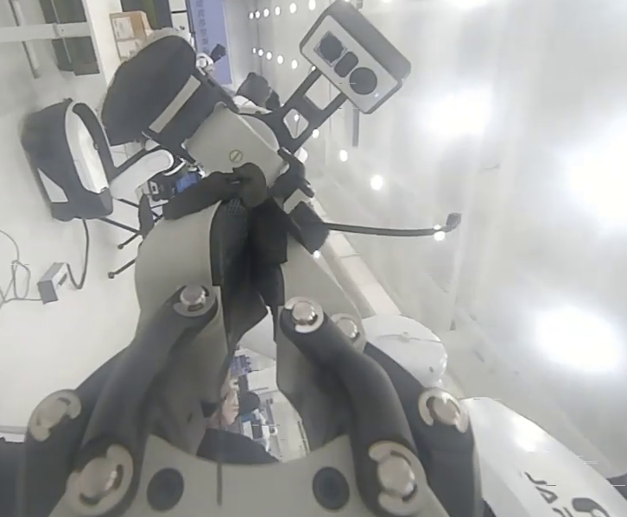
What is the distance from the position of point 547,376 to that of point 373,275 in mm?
2467

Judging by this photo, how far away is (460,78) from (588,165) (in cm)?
159.5

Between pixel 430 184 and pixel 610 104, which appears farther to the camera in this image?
pixel 430 184

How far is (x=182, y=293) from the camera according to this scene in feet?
0.305

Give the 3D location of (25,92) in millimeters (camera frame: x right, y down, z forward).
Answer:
(-1643, -946, 1879)

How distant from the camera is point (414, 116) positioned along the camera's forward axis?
5.096 metres

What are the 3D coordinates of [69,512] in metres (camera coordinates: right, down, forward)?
(-0.037, 0.038, 0.058)

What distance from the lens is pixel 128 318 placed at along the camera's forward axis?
339.2 cm

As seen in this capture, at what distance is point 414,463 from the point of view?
0.230 feet

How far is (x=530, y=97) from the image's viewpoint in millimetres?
4068

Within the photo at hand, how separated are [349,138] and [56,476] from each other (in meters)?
6.409

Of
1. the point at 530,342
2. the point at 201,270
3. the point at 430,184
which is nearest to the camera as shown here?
the point at 201,270

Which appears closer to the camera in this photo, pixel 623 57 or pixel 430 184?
pixel 623 57

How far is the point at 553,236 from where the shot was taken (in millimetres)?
4286

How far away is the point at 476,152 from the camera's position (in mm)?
4633

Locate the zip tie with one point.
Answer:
(388,232)

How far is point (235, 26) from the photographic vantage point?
601.9cm

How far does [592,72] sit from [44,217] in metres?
4.550
